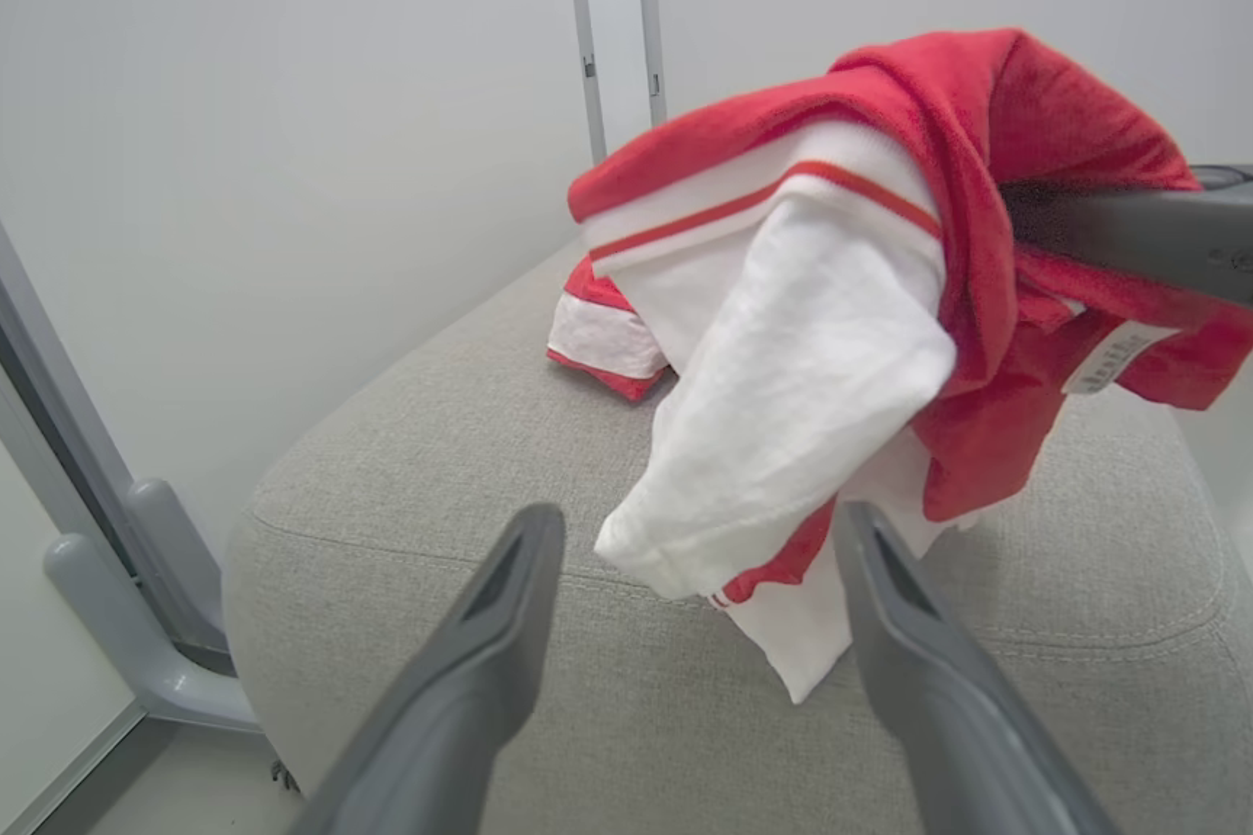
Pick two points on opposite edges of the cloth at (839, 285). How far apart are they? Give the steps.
Physical size ≈ 13.8 cm
Endpoints: (711, 107), (997, 502)
Size in the image = √((997 - 711)² + (502 - 107)²) = 488 px
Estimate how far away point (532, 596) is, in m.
0.090
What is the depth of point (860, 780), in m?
0.294
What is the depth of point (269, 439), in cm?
72.8
